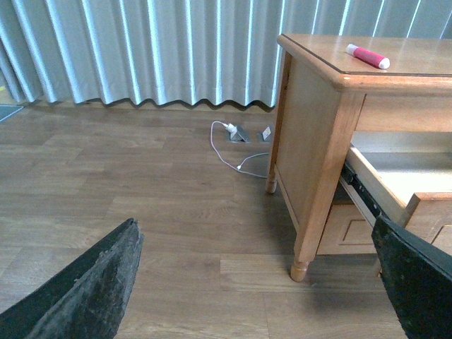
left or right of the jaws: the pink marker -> right
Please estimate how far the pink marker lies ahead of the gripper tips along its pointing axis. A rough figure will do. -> 37 cm
